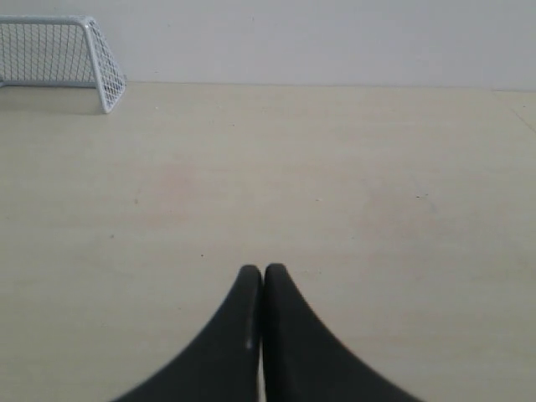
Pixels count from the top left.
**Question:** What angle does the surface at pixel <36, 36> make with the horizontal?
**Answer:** 81 degrees

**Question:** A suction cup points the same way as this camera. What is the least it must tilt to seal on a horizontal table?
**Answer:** 51 degrees

